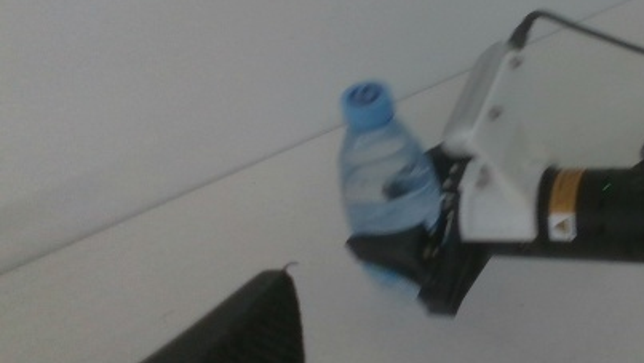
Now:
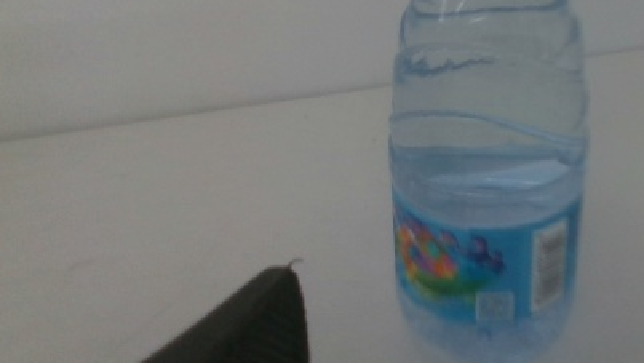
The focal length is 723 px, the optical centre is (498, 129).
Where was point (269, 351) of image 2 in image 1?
on the gripper
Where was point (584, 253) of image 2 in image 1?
hidden
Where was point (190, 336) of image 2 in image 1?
on the gripper
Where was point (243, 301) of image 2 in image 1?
on the gripper
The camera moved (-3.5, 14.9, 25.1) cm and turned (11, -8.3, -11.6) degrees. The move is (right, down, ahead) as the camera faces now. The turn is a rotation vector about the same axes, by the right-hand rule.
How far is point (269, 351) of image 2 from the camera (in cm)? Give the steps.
In image 1: it moves with the camera, so can't triangulate
Estimated depth ≈ 10.4 cm
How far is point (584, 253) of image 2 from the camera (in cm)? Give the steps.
In image 1: hidden, so can't triangulate
Estimated depth ≈ 31.2 cm
